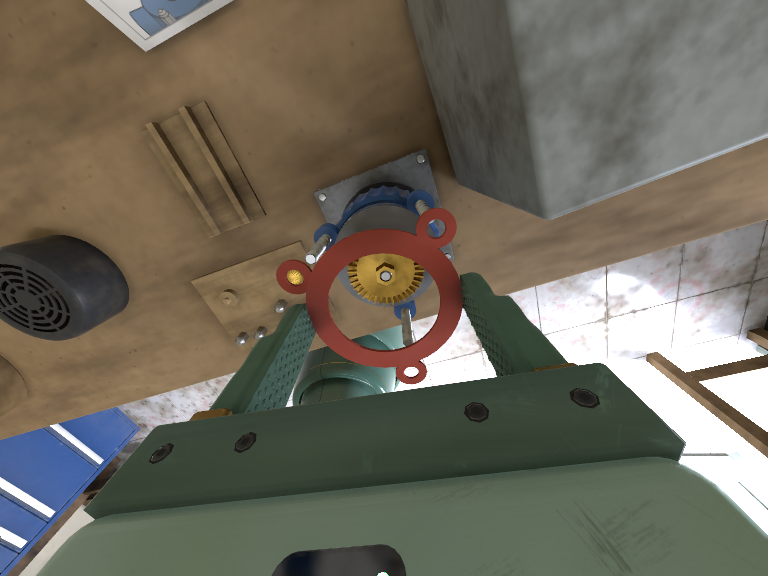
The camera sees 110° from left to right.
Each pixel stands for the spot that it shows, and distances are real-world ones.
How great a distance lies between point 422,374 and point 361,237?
0.094 m

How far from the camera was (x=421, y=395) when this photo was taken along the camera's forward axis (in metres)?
0.062

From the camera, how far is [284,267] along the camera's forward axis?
0.140m

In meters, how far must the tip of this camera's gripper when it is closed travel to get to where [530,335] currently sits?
0.079

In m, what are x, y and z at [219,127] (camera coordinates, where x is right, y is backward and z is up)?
(-0.171, -0.281, 0.166)

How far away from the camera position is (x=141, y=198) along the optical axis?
316 mm

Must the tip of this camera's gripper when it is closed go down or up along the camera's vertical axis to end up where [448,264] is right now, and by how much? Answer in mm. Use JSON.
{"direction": "up", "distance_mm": 21}

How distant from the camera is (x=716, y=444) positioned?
5.490ft

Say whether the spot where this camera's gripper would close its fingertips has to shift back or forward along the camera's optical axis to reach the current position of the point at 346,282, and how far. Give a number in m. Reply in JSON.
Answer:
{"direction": "forward", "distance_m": 0.075}

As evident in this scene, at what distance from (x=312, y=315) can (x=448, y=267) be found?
0.079 m

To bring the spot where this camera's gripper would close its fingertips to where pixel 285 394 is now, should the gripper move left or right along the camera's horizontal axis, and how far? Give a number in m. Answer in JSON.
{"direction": "left", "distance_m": 0.041}

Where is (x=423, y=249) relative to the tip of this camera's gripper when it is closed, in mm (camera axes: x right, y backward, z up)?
(19, 18, 28)

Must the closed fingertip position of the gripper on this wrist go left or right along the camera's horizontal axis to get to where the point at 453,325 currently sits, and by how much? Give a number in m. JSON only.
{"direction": "right", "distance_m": 0.039}

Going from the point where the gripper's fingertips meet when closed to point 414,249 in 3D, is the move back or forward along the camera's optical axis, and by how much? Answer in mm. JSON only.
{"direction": "back", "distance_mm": 18}

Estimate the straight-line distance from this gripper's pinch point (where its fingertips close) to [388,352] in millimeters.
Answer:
31

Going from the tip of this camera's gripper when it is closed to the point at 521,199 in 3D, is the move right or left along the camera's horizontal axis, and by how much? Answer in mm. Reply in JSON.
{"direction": "right", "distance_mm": 76}

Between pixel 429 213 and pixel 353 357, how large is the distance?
95mm

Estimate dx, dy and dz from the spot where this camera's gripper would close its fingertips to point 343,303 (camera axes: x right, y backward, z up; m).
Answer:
(-0.056, -0.220, -0.012)

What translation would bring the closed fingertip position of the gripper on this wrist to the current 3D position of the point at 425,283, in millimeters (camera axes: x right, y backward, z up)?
(35, -74, 13)

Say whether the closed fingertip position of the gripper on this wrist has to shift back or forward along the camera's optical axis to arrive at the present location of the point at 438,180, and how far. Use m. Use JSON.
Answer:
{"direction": "forward", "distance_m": 0.149}
